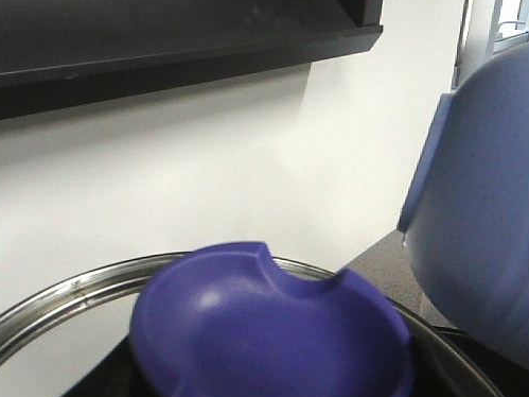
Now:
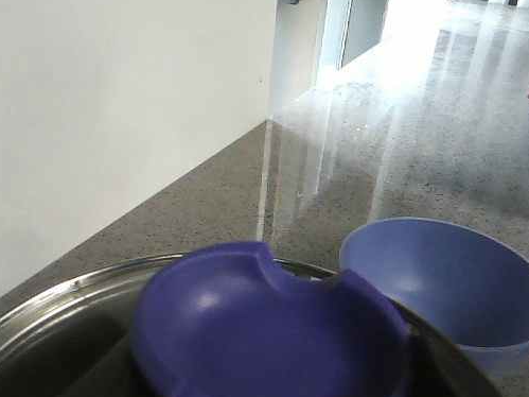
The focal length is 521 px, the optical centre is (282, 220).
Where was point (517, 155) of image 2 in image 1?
out of view
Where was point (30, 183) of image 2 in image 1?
[282, 255]
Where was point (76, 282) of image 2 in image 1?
moved
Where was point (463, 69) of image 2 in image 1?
out of view
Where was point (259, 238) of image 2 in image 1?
[431, 303]
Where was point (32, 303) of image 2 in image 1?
moved
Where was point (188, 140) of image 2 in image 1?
[373, 223]
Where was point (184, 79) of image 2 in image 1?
[376, 179]
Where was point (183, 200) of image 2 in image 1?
[370, 269]
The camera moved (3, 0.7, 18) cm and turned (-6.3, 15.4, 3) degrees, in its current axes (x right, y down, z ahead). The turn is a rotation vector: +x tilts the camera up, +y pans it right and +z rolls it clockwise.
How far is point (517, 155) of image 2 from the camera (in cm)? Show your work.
In image 1: out of view, so can't triangulate
Depth by eye: about 74.9 cm
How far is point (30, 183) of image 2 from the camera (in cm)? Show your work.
In image 1: (282, 255)
Lens distortion: small
Corrected for the turn = (282, 255) rotated by (6.3, -15.4, -3) degrees = (139, 201)
Parallax in x = 139 - 30 = 109 px
Pixels from centre = 139 - 282 = -143 px
Depth = (focal length * move right - pixels from centre * move ahead) / parallax = (521 * 3 - (-143) * 18) / 109 = (1563 - (-2574)) / 109 = 4137 / 109 = 38.0 cm
